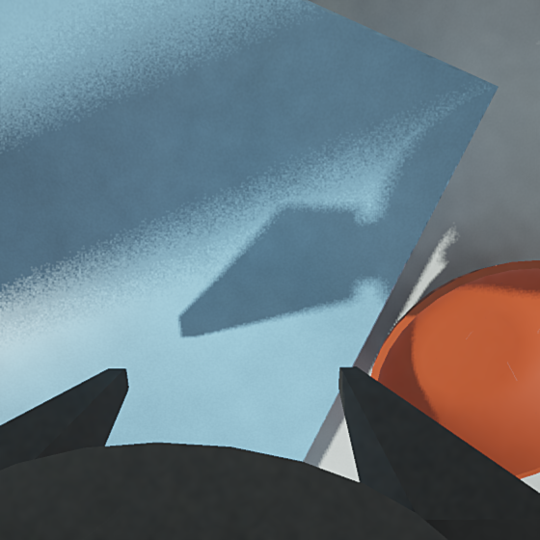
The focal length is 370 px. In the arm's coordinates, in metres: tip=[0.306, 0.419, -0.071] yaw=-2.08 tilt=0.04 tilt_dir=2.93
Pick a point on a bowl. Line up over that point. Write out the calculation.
Bowl: pixel (474, 362)
Spot straight below the gripper: (237, 344)
Error right in the image ≈ 0.103 m
Error up in the image ≈ -0.030 m
Image right, in the arm's axes = (cos(yaw), sin(yaw)) = (cos(-2.08), sin(-2.08)) = (-0.487, -0.873)
Image up, in the arm's axes = (-sin(yaw), cos(yaw)) = (0.873, -0.487)
Move = error right × image right + error up × image up = 0.103 × (-0.487, -0.873) + (-0.030) × (0.873, -0.487) = (-0.076, -0.075) m
Goal = tip + move = (0.306, 0.419) + (-0.076, -0.075) = (0.230, 0.344) m
Length of the move = √((-0.076)² + (-0.075)²) = 0.107 m
Lined up to begin with (within 0.02 m)? 0.107 ≥ 0.02, so no
